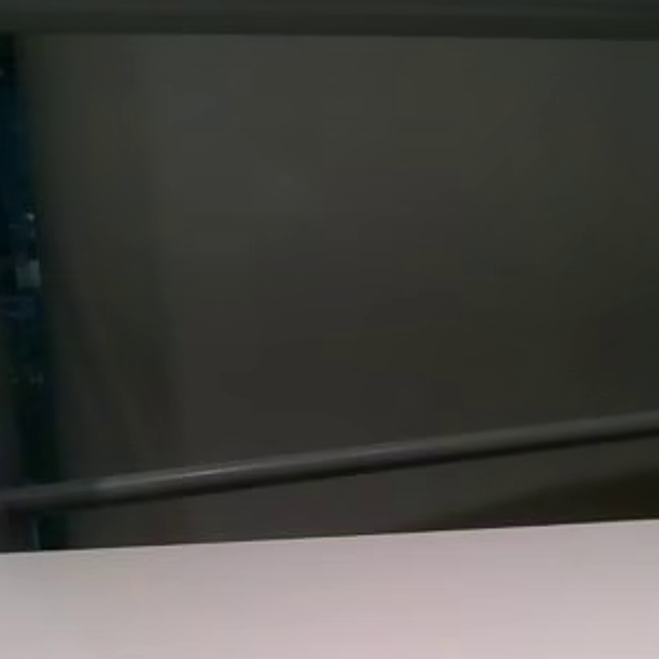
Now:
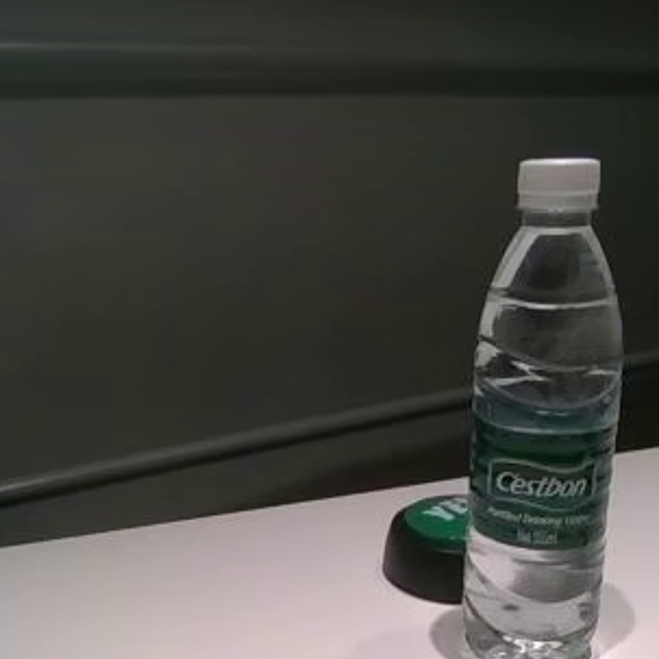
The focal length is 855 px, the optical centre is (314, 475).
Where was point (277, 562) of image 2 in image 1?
[544, 601]
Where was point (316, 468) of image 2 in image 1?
[541, 483]
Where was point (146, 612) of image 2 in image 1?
[379, 649]
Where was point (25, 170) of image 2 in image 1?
[259, 131]
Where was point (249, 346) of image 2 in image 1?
[481, 340]
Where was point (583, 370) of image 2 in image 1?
out of view
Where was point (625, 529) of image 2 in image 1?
out of view
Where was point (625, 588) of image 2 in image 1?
out of view
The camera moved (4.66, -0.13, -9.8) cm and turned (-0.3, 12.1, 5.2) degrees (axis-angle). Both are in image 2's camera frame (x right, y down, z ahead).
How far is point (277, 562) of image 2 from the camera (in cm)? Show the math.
Same point in image 1: (544, 601)
Lens distortion: small
Without the rotation = (544, 601) rotated by (0.3, -12.1, -5.2) degrees = (368, 580)
Disparity in x = 368 − 277 = 91 px
Pixels from centre = 368 − 314 = 54 px
Depth = (focal length × move right − pixels from centre × move ahead) ÷ disparity = (855 × 4.66 − 54 × (-9.8)) ÷ 91 = (3984.3 − (-529.2)) ÷ 91 = 4513.5 ÷ 91 = 49.6 cm
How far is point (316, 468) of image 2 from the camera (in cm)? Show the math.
Same point in image 1: (541, 483)
Lens distortion: small
Without the rotation = (541, 483) rotated by (0.3, -12.1, -5.2) degrees = (355, 466)
Disparity in x = 355 − 316 = 39 px
Pixels from centre = 355 − 314 = 41 px
Depth = (focal length × move right − pixels from centre × move ahead) ÷ disparity = (855 × 4.66 − 41 × (-9.8)) ÷ 39 = (3984.3 − (-401.8)) ÷ 39 = 4386.1 ÷ 39 = 112.5 cm
